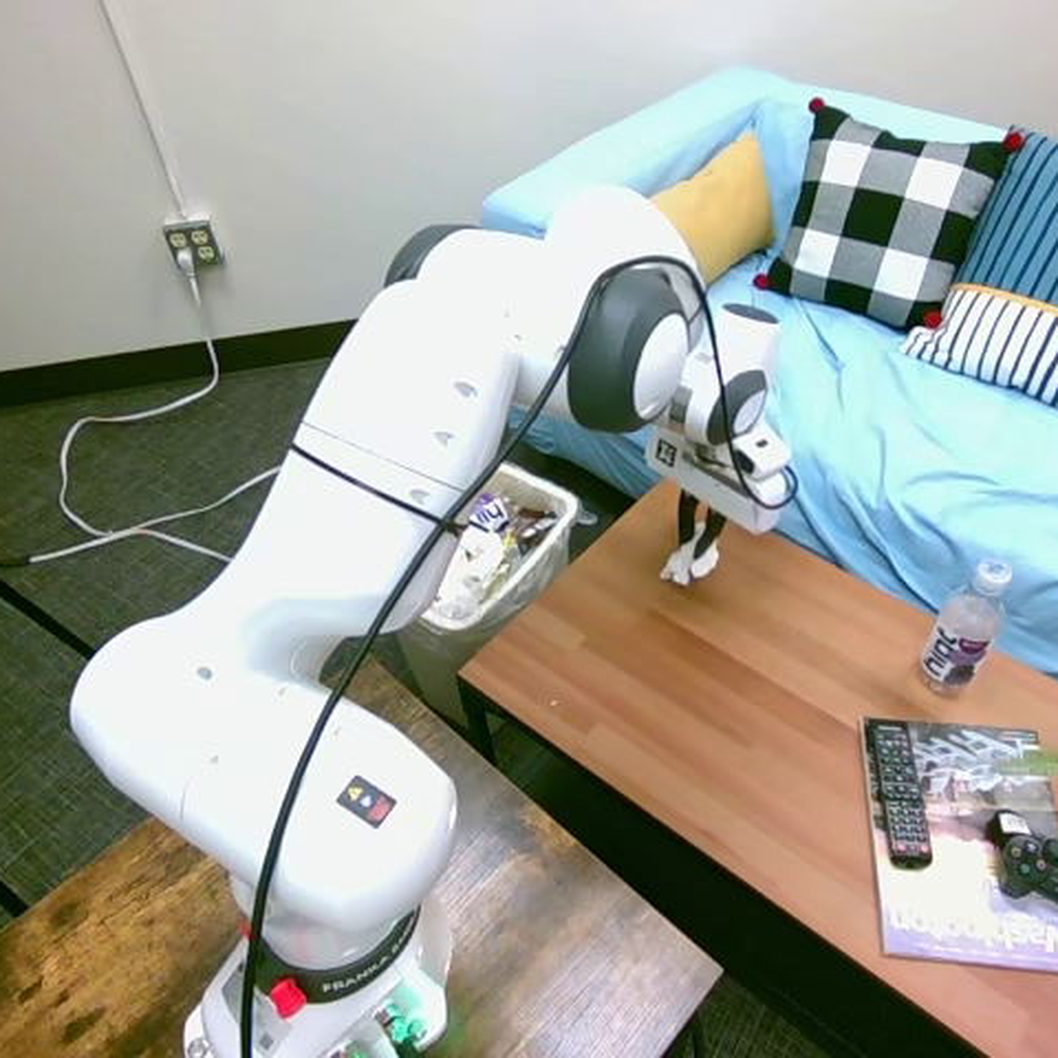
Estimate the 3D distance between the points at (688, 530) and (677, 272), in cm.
56.0
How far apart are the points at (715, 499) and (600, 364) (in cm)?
58.6
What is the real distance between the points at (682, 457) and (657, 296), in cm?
57.9
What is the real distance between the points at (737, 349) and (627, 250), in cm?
35.0
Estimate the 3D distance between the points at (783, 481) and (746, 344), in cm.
18.7
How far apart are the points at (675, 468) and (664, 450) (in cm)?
2.8
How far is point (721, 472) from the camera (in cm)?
105.9
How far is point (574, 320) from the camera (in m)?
0.522
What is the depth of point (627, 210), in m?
0.603
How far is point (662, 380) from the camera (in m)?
0.530
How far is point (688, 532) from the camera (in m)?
1.151
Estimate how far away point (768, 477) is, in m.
1.019
